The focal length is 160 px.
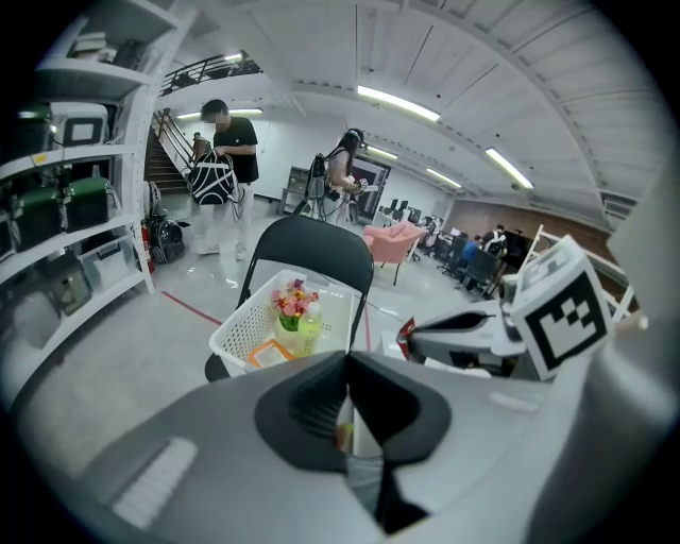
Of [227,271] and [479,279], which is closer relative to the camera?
[227,271]

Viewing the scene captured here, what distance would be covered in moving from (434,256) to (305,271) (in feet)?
17.596

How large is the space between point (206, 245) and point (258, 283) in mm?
1650

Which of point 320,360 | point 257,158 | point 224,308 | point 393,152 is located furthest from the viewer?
point 393,152

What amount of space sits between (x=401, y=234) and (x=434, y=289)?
1.125 m

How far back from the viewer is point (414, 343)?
0.172m

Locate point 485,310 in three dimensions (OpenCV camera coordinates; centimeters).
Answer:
(15.6, 4.3, 14.3)

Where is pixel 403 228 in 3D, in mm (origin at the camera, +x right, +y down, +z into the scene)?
(876, -661, 2298)

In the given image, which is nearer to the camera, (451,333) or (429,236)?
(451,333)

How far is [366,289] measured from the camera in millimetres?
557

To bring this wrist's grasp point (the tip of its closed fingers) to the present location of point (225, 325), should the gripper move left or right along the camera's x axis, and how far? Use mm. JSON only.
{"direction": "left", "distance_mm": 245}

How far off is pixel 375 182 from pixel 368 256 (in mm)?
6194

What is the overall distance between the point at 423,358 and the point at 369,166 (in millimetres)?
6738

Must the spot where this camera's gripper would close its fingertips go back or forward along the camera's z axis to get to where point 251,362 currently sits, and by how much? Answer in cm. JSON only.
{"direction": "forward", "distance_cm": 24.2}

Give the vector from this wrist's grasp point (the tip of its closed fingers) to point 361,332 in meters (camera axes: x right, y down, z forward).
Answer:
(0.126, 0.426, 1.132)

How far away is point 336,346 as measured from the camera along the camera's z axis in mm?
458

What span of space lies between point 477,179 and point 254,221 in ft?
19.238

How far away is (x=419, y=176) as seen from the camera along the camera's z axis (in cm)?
481.9

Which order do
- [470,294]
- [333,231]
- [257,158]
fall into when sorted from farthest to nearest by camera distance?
[257,158] → [470,294] → [333,231]

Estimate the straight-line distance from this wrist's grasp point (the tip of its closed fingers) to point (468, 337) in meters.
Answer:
0.106

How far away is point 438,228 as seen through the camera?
3.488 meters

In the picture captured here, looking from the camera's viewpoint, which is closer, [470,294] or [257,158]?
[470,294]

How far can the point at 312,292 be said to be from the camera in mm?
527

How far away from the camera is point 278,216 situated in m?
3.588

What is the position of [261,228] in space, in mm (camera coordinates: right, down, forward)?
(-1461, -770, 2583)

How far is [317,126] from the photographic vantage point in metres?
3.084

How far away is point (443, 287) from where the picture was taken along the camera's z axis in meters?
2.778
